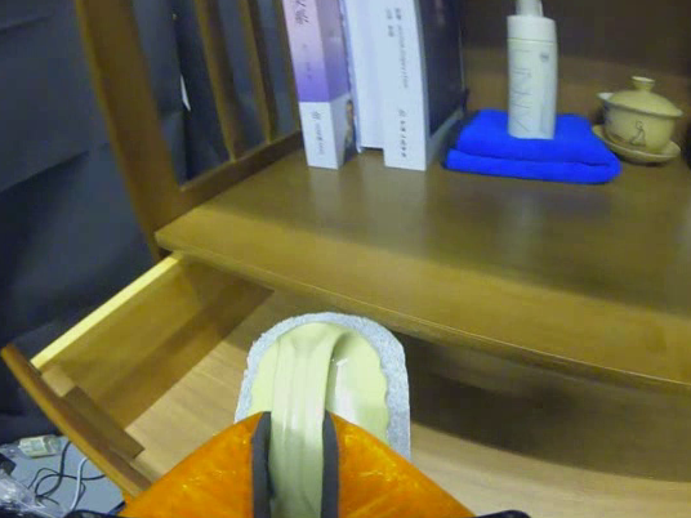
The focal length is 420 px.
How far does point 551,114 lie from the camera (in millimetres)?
317

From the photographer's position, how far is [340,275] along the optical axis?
0.218m

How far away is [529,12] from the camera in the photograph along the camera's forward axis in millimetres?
274

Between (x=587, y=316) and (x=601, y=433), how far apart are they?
0.123 metres

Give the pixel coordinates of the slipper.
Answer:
(324, 389)

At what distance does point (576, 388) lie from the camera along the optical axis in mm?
247

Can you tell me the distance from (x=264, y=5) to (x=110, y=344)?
34.7 centimetres

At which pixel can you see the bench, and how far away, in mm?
[502,266], 209 mm

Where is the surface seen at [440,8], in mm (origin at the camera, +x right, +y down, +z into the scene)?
(88, -246, 297)

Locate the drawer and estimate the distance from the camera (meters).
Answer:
(192, 335), 0.295 meters

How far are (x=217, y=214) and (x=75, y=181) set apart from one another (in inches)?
23.11

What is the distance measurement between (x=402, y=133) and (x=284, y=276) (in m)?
0.171

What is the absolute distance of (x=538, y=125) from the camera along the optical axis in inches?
12.64

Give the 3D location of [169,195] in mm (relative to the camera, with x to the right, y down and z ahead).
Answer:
(-124, -52, 278)

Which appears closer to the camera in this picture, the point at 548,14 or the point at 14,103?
the point at 548,14

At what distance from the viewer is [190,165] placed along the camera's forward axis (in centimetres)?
84.4

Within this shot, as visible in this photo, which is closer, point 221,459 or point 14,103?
point 221,459

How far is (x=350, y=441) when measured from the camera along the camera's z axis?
110 mm

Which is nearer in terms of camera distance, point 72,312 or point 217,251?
point 217,251

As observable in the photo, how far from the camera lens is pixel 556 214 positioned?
247 millimetres
